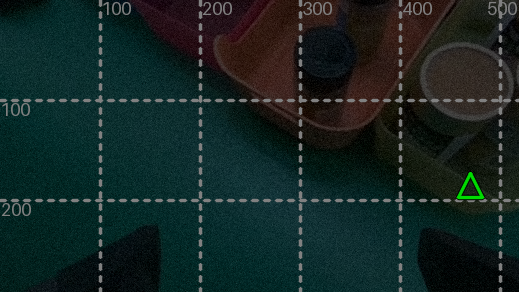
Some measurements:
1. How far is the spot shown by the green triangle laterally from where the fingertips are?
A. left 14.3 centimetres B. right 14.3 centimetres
B
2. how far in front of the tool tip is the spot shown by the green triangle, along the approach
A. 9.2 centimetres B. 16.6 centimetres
B
